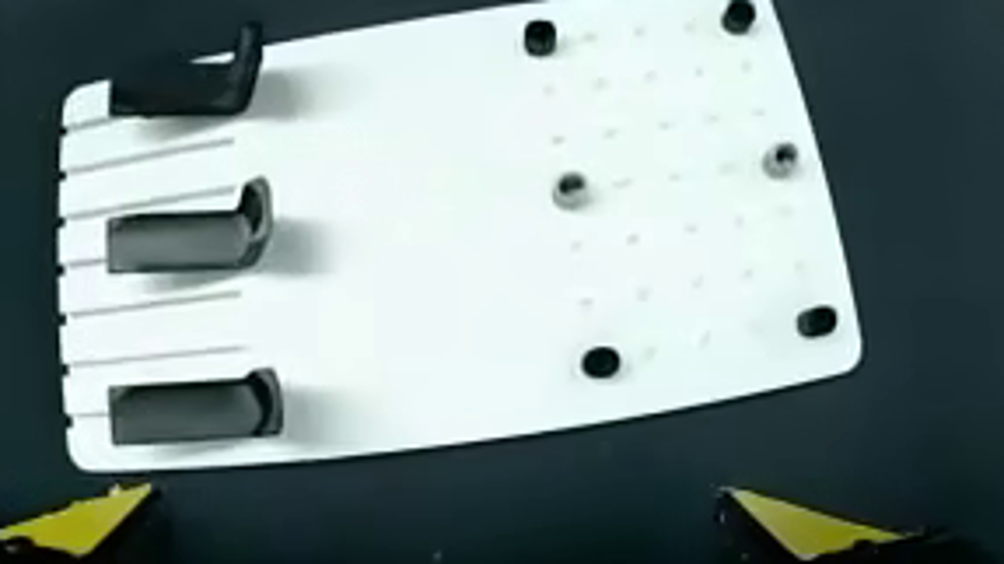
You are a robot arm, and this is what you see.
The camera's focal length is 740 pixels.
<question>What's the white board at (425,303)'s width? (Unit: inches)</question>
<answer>6</answer>
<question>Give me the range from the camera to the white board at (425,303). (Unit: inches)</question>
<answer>10</answer>
